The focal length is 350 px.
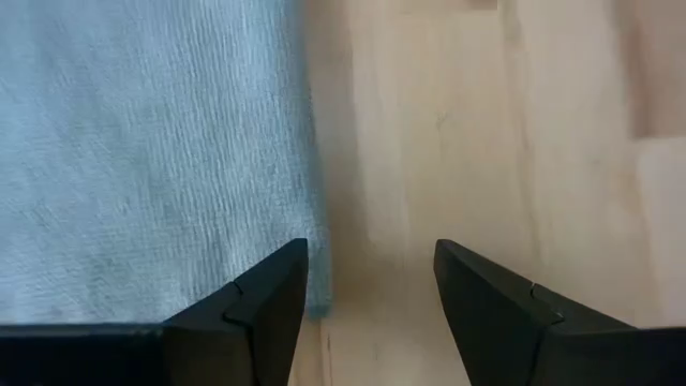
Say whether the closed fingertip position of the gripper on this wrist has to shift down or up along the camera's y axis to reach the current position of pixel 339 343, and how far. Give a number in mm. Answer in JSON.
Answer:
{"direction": "down", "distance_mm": 31}

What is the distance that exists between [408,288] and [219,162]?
3.08 inches

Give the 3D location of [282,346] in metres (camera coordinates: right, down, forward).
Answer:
(-0.014, 0.034, 0.078)

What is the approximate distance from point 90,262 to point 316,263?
0.075 metres

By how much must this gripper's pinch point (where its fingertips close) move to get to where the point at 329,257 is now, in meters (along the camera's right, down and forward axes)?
(-0.015, 0.002, 0.007)

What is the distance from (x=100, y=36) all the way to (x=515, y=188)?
6.26 inches

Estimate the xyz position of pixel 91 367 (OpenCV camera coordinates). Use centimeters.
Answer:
(-2.6, 1.8, 3.5)

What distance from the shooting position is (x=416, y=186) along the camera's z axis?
124 millimetres

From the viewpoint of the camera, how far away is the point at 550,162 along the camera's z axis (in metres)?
0.127

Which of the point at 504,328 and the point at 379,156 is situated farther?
the point at 379,156

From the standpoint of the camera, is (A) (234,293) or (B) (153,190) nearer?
(A) (234,293)

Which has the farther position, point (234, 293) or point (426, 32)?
point (426, 32)

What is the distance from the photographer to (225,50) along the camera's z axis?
122 millimetres

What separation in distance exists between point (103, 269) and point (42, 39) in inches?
3.40

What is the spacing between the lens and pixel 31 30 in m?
0.124

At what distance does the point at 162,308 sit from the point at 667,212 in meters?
0.181

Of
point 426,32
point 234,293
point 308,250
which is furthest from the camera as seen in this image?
point 426,32

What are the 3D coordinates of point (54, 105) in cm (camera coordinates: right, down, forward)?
(-10.2, -3.2, 12.0)

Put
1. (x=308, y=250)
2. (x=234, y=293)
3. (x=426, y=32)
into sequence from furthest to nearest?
1. (x=426, y=32)
2. (x=308, y=250)
3. (x=234, y=293)

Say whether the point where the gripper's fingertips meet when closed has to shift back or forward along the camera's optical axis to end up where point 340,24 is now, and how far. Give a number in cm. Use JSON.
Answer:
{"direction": "forward", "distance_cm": 2.0}

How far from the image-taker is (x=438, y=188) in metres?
0.124

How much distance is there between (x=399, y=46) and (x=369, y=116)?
30 millimetres

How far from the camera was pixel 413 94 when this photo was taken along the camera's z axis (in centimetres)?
12.8

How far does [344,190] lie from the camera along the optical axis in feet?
0.402

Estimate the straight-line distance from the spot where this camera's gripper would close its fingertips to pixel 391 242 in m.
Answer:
0.013

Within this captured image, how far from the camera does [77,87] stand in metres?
0.121

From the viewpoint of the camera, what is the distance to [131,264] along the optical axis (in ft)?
0.375
